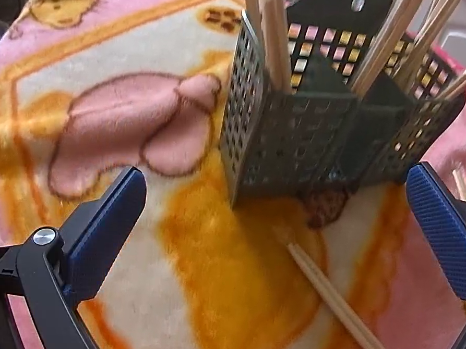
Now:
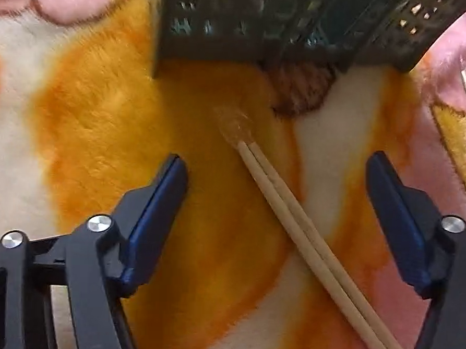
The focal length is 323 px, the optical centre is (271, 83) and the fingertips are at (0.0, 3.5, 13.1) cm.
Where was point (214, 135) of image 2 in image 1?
[272, 241]
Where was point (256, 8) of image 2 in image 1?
[293, 167]
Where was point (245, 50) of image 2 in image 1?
[288, 188]
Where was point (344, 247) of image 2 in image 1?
[355, 301]
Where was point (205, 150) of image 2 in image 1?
[268, 250]
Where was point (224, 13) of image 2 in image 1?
[274, 172]
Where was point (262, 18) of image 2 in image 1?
[297, 171]
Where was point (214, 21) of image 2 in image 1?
[269, 176]
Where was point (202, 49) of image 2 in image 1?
[262, 190]
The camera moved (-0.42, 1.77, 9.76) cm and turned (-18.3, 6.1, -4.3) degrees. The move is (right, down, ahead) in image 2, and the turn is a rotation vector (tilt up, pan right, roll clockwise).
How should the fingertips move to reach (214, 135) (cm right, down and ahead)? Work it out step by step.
Match in image 1: (272, 241)
Lens distortion: large, but it mostly cancels out here
Without the rotation = (272, 241) rotated by (18.3, -6.1, 4.3) degrees = (232, 126)
Shift in x = 232 - 214 = 18 px
Pixels from centre = 232 - 271 = -39 px
Depth = (focal length * move right - pixels from centre * move ahead) / shift = (323 * (-0.42) - (-39) * 9.76) / 18 = (-135.66 - (-380.64)) / 18 = 244.98 / 18 = 13.6 cm
Right of the camera = (x - centre x) * depth / focal length = (214 - 271) * 13.6 / 323 = -2.4 cm
Down from the camera = (y - centre y) * depth / focal length = (135 - 83) * 13.6 / 323 = 2.2 cm
From the fingertips = (right, down, depth) - fingertips = (-2.4, 2.2, 13.6) - (0.0, 3.5, 13.1) = (-2.4, -1.3, 0.5) cm
Between the fingers? maybe
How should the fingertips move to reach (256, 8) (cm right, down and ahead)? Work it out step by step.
Match in image 1: (293, 167)
Lens distortion: too large to triangulate
Depth: about 13.1 cm
Right of the camera = (x - centre x) * depth / focal length = (256 - 271) * 13.1 / 323 = -0.6 cm
Down from the camera = (y - centre y) * depth / focal length = (8 - 83) * 13.1 / 323 = -3.0 cm
From the fingertips = (right, down, depth) - fingertips = (-0.6, -3.0, 13.1) - (0.0, 3.5, 13.1) = (-0.6, -6.5, 0.0) cm
Between the fingers? no
